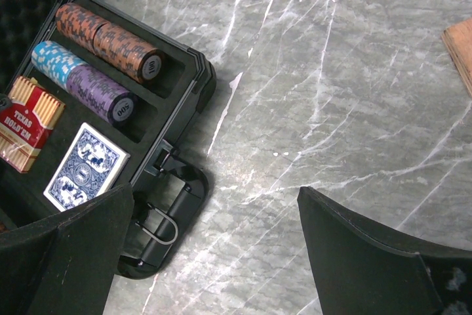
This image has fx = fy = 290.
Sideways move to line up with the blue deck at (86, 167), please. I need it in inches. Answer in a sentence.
Taken left-right from the claw, the blue deck at (86, 167) is located 5.3 in left.
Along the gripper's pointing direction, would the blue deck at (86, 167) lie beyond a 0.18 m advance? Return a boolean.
False
